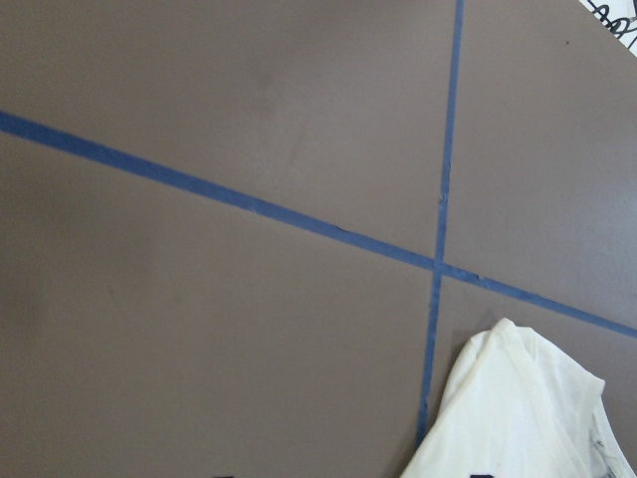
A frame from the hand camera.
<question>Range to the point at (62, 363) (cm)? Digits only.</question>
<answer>21.8</answer>
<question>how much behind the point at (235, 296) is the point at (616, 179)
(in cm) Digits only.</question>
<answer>30.1</answer>
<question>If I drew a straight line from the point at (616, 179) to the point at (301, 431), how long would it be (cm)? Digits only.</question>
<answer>51.5</answer>
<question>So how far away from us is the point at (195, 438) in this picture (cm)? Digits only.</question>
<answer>24.7</answer>
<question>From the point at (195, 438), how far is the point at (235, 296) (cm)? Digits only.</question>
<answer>7.9</answer>
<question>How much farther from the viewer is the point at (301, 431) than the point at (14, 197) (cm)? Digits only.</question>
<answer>6.6</answer>
